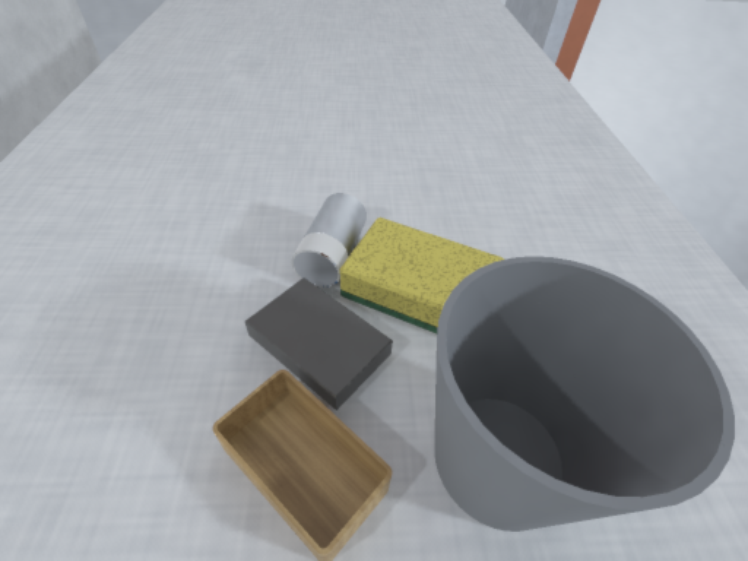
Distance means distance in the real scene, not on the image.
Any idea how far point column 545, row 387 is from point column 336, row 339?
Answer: 10.9 cm.
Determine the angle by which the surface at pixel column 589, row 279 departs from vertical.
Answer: 10°.
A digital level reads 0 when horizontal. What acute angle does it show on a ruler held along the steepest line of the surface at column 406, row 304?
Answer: 90°.
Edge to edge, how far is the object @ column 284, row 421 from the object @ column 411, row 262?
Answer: 7.0 cm.
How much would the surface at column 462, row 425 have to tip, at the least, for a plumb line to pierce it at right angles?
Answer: 83°.
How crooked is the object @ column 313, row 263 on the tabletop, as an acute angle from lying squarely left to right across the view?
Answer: 75°.
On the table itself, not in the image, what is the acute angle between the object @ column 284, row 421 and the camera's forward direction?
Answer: 51°.
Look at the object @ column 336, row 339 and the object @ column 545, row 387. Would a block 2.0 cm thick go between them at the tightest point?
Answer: Yes.
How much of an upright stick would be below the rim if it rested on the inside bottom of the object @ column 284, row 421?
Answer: 2.0 cm.
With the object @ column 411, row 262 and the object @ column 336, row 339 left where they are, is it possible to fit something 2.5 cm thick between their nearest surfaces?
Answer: No.
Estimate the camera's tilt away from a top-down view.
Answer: 42°.
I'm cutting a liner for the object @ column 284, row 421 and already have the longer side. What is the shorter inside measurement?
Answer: 3.9 cm.
